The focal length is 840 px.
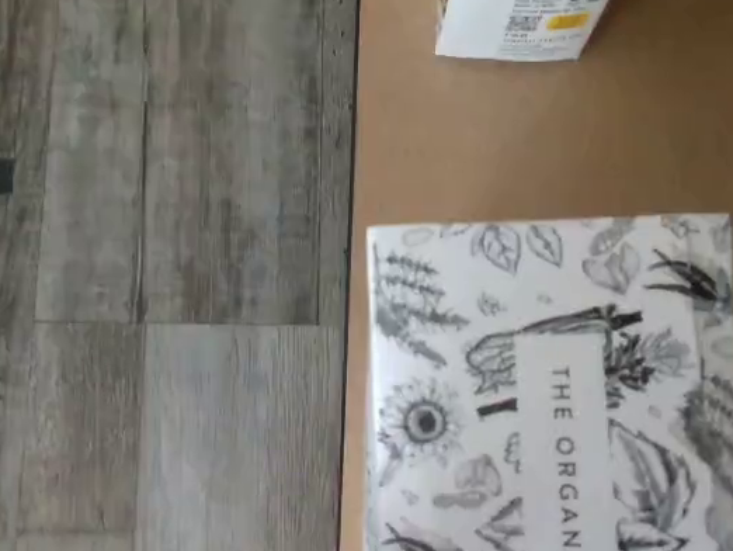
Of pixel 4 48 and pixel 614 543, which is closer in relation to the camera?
pixel 614 543

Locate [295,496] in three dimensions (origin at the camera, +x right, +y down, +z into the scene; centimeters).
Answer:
(-3.3, 10.3, 39.0)

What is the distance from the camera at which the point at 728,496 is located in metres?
0.136

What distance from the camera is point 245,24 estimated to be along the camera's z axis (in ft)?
1.431

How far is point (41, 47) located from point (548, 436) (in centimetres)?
38.0

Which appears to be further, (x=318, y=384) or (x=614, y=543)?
(x=318, y=384)

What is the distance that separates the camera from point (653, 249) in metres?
0.147

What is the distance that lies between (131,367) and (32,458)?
0.198 ft

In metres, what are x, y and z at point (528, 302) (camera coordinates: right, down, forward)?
(0.028, 0.005, 0.145)

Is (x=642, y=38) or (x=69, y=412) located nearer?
(x=642, y=38)

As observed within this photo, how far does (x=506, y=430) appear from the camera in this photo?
0.140 meters

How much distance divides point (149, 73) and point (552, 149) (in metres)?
0.210

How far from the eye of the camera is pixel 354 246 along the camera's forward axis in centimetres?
34.0

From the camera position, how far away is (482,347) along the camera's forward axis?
0.144 metres

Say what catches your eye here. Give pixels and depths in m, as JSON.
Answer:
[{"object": "tan board", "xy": [465, 139], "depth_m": 0.345}]

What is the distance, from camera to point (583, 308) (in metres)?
0.144

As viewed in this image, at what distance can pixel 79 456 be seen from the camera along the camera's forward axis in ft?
1.288

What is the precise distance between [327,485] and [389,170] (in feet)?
0.492
